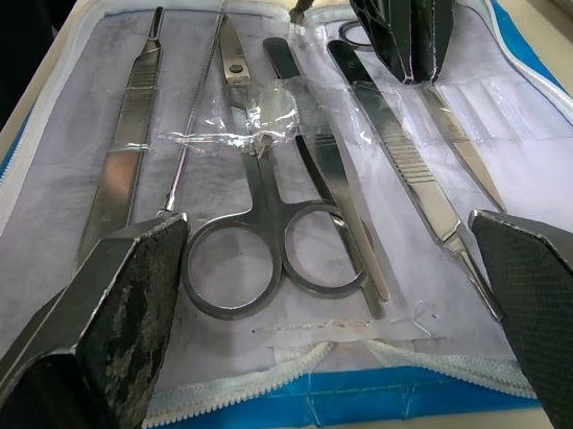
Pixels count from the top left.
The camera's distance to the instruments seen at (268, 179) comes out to 116 millimetres.
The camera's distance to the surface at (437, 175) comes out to 120 millimetres.
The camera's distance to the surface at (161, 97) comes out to 139 millimetres.
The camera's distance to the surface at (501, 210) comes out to 112 millimetres.
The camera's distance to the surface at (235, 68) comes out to 151 millimetres.
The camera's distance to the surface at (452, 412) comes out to 82 millimetres.
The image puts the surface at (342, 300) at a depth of 96 millimetres.
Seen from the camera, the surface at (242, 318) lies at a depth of 94 millimetres.
